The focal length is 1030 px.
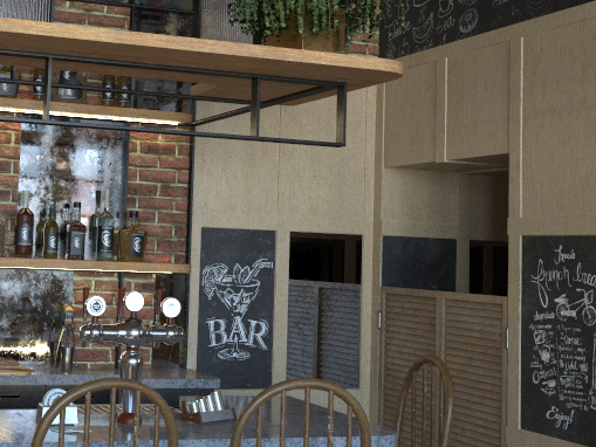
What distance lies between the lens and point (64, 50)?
3.11 metres

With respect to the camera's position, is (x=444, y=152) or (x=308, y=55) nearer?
(x=308, y=55)

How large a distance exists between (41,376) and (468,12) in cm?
248

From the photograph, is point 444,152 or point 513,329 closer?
point 513,329

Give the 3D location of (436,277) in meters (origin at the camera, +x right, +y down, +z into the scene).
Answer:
(0.69, 0.27, 5.46)

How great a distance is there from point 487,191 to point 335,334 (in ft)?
3.68

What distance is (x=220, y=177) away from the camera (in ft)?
16.4

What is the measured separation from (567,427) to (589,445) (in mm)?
121

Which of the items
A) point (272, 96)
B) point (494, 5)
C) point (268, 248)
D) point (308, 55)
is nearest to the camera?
point (308, 55)

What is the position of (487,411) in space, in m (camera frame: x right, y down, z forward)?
(0.77, 0.78, 4.56)

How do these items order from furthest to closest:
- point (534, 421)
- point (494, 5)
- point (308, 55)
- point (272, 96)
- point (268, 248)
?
1. point (268, 248)
2. point (494, 5)
3. point (534, 421)
4. point (272, 96)
5. point (308, 55)

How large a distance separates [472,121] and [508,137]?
260mm

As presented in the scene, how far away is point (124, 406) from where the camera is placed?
3289mm

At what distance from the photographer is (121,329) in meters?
3.27

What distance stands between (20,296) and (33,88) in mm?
943

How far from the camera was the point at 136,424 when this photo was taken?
8.86 ft

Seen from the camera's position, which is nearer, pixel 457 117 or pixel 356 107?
pixel 457 117

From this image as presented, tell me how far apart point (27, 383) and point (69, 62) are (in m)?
1.63

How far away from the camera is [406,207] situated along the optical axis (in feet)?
17.7

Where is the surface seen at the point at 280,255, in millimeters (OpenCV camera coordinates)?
(-89, 157, 5138)

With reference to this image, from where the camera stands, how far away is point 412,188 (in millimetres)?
5405

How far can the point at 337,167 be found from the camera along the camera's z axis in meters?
5.30

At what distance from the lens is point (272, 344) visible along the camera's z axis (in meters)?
5.12
